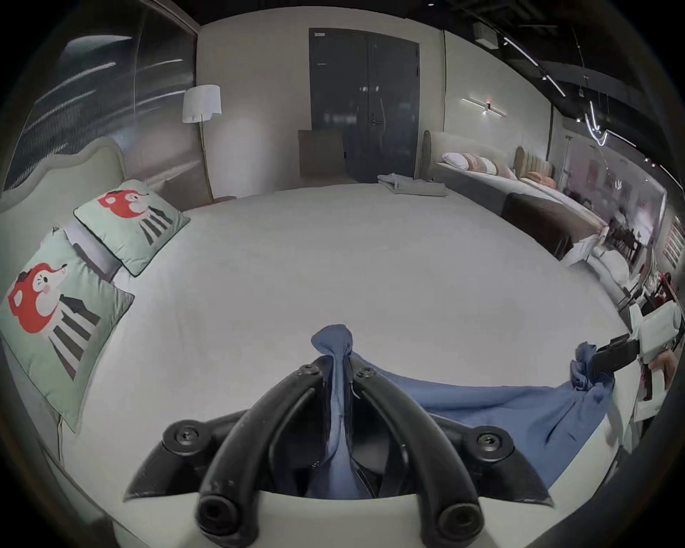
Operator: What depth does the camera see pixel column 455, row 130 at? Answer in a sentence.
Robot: Pixel column 455, row 130 has a depth from the camera of 2253 millimeters.
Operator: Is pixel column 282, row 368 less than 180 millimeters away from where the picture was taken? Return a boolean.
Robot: False
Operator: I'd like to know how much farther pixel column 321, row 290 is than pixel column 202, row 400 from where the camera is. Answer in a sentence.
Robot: Relative to the camera, pixel column 321, row 290 is deeper than pixel column 202, row 400 by 184 millimeters.
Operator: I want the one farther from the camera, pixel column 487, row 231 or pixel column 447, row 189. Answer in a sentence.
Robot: Out of pixel column 487, row 231 and pixel column 447, row 189, the one further from the camera is pixel column 447, row 189.
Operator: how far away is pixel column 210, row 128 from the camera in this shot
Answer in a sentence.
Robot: From the lens, pixel column 210, row 128 is about 1618 millimeters away.
